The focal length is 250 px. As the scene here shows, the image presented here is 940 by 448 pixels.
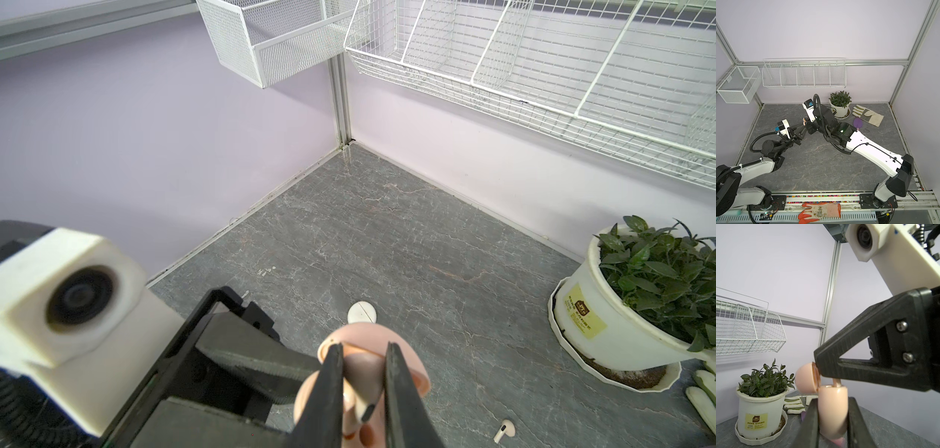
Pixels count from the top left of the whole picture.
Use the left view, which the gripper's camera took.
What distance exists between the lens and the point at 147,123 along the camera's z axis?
43.9 cm

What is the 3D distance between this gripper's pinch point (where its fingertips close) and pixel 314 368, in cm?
3.3

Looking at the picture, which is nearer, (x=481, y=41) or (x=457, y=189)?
(x=481, y=41)

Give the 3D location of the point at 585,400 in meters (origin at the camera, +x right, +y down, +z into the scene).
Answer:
(0.318, 0.246, 0.357)

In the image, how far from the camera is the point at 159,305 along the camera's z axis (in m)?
0.13

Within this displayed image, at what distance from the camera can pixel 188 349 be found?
4.97 inches

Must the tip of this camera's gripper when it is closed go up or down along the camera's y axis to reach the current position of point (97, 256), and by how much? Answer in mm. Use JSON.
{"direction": "up", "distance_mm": 37}

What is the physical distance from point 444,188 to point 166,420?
2.044ft

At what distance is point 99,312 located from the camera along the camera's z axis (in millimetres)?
93

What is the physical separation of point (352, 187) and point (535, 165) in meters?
0.40

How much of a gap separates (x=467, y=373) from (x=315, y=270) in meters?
0.31

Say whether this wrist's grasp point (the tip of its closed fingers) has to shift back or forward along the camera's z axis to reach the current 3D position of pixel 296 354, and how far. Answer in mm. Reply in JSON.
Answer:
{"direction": "forward", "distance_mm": 26}

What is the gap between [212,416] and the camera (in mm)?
103

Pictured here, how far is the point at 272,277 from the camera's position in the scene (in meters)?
0.51

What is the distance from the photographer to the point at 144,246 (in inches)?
20.01

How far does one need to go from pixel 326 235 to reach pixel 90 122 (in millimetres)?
423

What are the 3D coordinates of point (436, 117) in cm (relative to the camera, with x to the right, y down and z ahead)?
(16.9, -20.9, 57.5)

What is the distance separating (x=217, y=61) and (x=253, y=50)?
169 mm

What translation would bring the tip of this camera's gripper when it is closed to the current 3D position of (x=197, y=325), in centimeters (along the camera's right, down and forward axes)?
(-8.9, 0.6, 4.3)

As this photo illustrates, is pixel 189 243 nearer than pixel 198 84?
No

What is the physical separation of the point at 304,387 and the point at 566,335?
473 millimetres

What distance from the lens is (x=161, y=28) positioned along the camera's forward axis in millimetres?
402

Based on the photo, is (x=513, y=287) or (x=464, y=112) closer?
(x=513, y=287)

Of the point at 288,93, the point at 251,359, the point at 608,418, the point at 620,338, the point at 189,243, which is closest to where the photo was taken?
the point at 251,359

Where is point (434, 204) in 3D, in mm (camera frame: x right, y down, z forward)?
(174, -25, 604)

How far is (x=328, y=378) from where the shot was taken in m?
0.07

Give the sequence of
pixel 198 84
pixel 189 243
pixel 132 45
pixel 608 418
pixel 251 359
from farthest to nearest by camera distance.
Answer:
1. pixel 189 243
2. pixel 198 84
3. pixel 132 45
4. pixel 608 418
5. pixel 251 359
